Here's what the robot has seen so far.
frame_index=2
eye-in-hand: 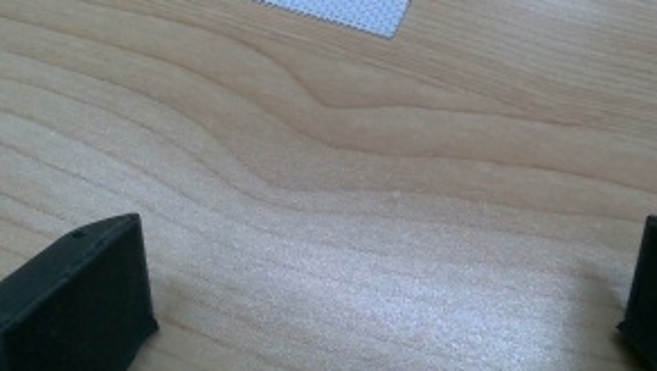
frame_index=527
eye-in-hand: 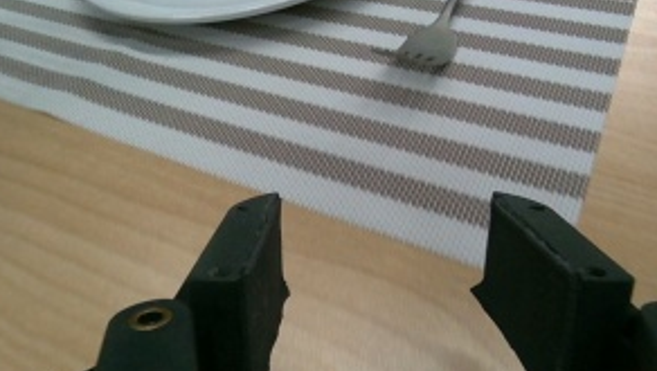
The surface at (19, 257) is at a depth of 17.8 centimeters.
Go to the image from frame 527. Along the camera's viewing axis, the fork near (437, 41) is 22.0 centimeters out.
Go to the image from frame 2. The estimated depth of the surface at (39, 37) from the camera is 13.4 centimeters.
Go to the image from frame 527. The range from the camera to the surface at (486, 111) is 19.1 centimeters.
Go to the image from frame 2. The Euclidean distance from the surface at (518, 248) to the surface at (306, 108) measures 5.8 centimeters.
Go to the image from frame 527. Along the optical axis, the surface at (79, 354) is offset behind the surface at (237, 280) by 7.9 centimeters.
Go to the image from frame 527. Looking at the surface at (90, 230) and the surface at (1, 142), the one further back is the surface at (1, 142).
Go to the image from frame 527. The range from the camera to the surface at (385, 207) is 16.8 centimeters.
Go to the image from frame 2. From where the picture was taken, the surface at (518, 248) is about 10.2 centimeters away.
